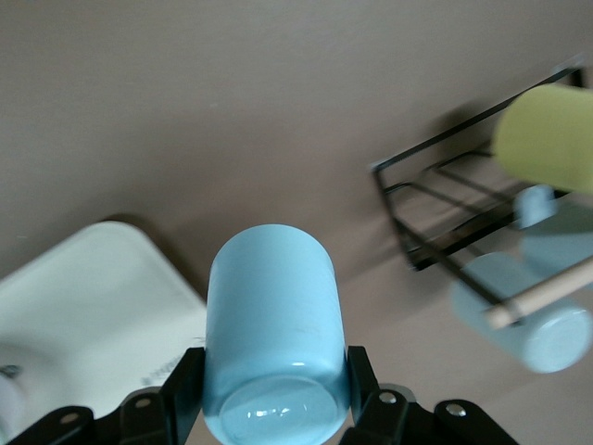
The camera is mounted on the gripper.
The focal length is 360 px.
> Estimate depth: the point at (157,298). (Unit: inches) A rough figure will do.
14 inches
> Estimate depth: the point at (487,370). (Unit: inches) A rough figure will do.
20 inches
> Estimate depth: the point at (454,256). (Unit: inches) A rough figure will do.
16 inches
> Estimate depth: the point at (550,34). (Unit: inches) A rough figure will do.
14 inches
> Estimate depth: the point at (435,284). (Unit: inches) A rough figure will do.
17 inches
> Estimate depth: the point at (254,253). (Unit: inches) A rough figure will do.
7 inches
